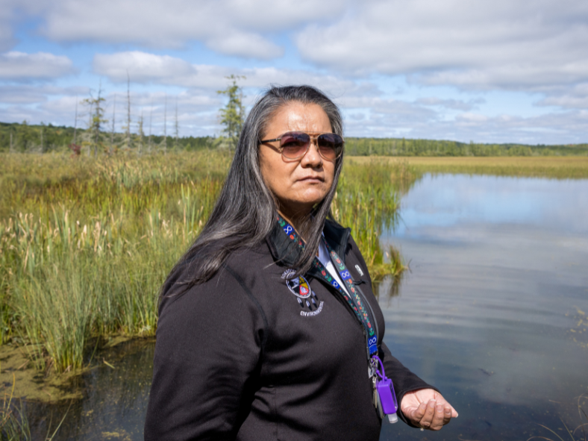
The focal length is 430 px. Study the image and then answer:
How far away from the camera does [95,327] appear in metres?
4.47

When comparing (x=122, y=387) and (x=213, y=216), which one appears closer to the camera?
(x=213, y=216)

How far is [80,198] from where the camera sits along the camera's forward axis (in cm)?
736

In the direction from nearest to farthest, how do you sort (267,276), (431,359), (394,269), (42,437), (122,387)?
(267,276) < (42,437) < (122,387) < (431,359) < (394,269)

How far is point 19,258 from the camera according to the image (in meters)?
4.66

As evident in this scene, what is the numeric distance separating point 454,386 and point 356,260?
2772mm

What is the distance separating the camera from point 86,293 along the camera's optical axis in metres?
4.12

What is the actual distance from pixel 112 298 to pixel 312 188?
367 centimetres

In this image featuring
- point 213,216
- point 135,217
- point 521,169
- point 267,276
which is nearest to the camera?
point 267,276

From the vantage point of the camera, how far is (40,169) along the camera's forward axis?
11233 mm

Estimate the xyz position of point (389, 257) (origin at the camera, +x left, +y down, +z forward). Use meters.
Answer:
(-1.77, 0.69, 7.95)

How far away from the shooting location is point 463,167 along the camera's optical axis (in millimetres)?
55176

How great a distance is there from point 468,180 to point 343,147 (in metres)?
34.1

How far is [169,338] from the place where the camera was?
1.17 m

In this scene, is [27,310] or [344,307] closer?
[344,307]

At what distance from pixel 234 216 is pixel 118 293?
352cm

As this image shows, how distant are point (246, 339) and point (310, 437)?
407 millimetres

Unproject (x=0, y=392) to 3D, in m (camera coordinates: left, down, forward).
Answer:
(2.22, 1.30, 3.31)

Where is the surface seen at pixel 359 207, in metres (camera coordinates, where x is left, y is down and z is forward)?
(-1.32, -0.27, 8.69)

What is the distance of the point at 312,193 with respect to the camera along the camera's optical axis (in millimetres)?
1564

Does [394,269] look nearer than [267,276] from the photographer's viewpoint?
No

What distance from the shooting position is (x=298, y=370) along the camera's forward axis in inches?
48.8

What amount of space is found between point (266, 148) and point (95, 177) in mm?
8960
